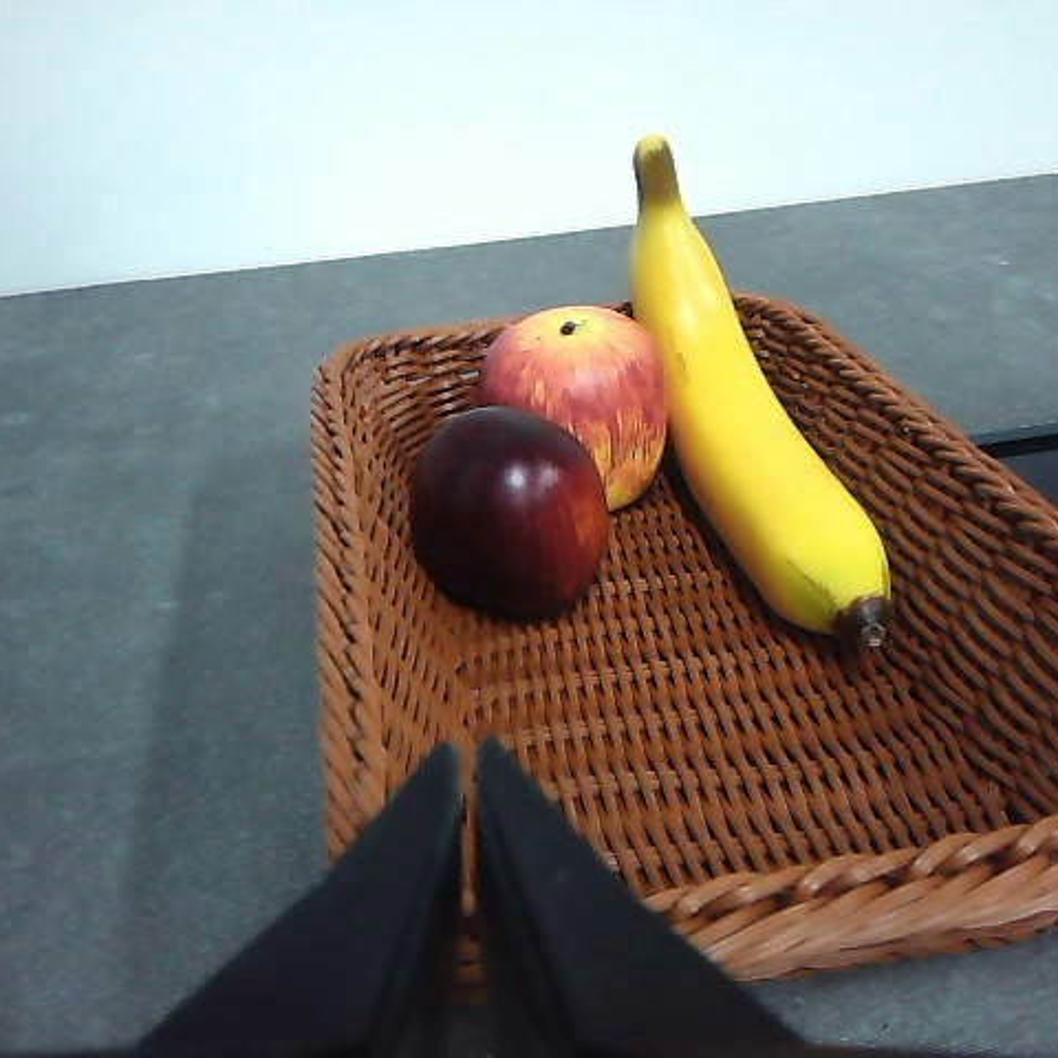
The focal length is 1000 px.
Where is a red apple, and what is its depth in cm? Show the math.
Pixel: (580, 364)
Endpoints: (512, 324), (663, 447)
Size in pixels = √((663 − 512)² + (447 − 324)²) = 195 px
True size ≈ 7.0 cm
Depth = focal length × true size / size in pixels = 1000 × 7.0 / 195 = 35.9 cm
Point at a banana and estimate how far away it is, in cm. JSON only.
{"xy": [801, 538], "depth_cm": 29.3}
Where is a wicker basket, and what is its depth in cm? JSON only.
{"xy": [821, 805], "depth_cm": 25.9}
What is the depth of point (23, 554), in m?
0.399
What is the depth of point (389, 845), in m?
0.095
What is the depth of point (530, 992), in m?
0.083
